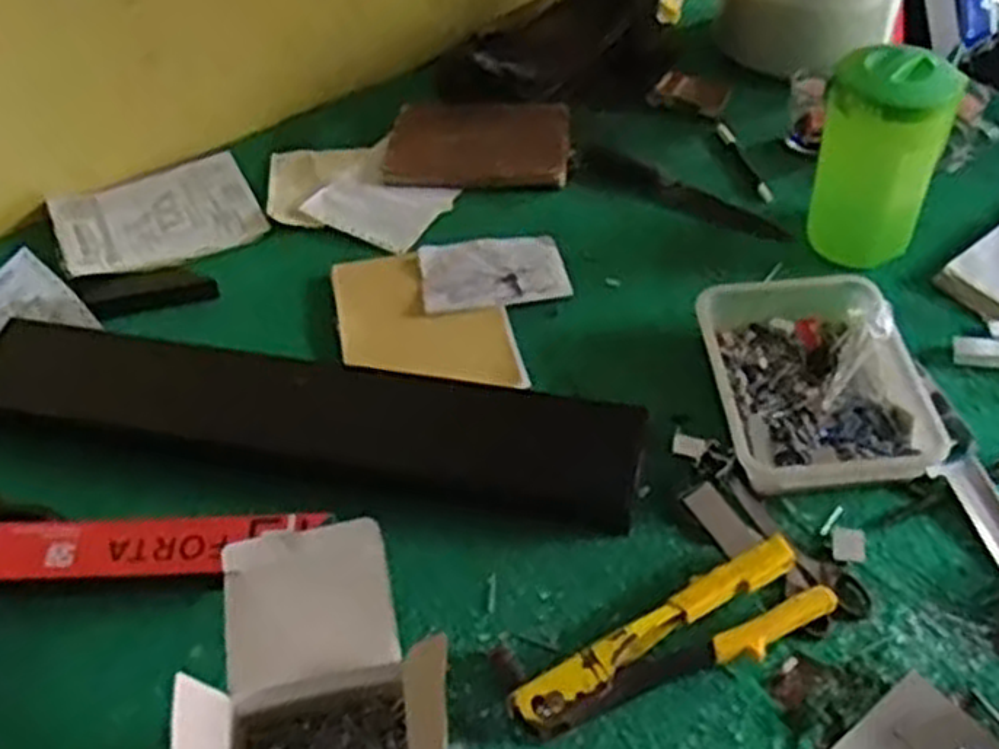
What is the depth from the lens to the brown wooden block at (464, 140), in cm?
119.3
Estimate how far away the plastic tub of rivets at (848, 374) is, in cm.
90.2
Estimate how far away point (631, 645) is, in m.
0.737
